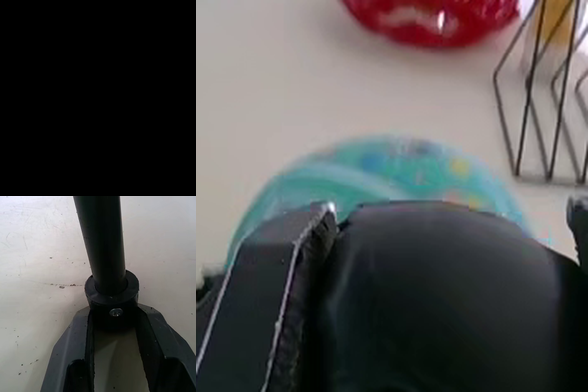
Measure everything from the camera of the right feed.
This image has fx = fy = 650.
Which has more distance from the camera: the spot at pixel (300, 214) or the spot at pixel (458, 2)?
the spot at pixel (458, 2)
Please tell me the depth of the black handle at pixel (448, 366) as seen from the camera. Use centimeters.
6.7 centimetres
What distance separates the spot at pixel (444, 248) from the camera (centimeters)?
7.6 centimetres
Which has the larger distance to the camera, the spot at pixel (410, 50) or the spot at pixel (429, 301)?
the spot at pixel (410, 50)
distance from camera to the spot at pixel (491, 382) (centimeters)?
6.7 centimetres
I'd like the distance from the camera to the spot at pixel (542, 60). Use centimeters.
74.5 centimetres
